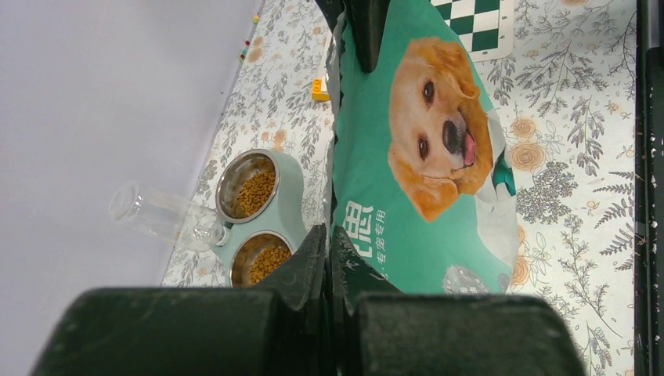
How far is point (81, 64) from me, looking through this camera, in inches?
20.9

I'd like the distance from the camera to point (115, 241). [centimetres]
59.1

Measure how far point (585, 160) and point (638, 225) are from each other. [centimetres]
8.9

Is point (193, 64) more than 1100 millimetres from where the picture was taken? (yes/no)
no

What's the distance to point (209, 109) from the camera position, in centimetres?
75.0

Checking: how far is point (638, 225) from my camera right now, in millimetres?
357

